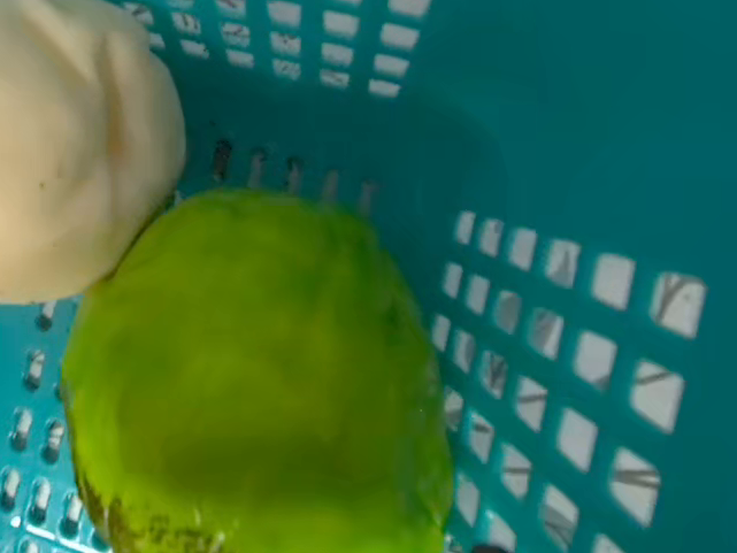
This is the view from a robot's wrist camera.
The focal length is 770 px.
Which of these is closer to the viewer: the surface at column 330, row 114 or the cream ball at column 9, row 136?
the cream ball at column 9, row 136
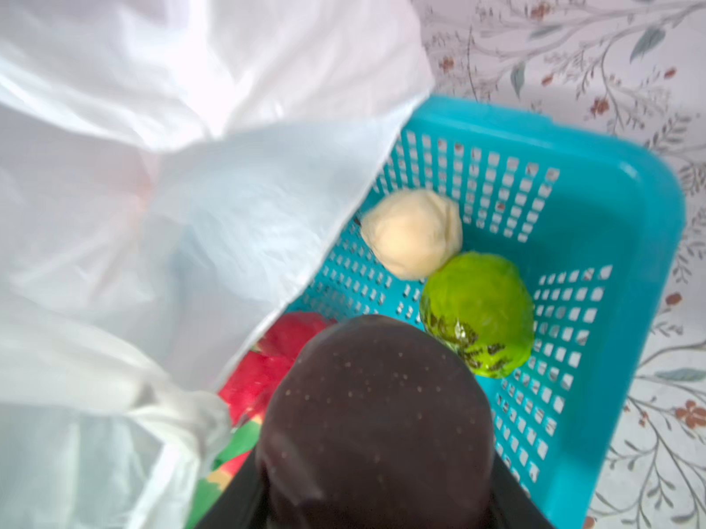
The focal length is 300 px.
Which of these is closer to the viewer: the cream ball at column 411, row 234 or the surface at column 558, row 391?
the surface at column 558, row 391
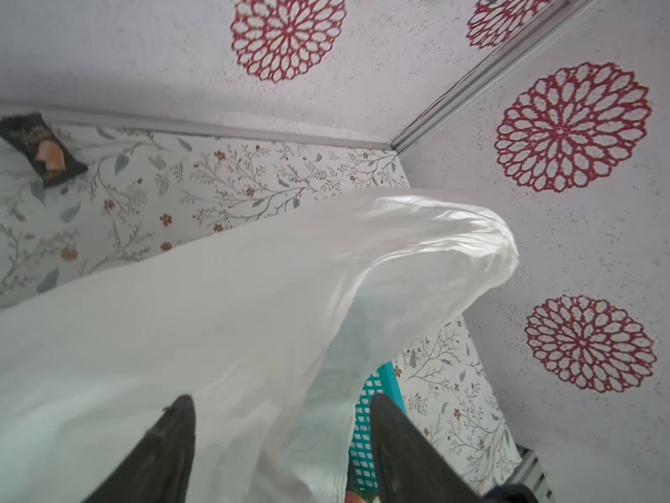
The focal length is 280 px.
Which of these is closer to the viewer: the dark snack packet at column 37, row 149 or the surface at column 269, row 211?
the dark snack packet at column 37, row 149
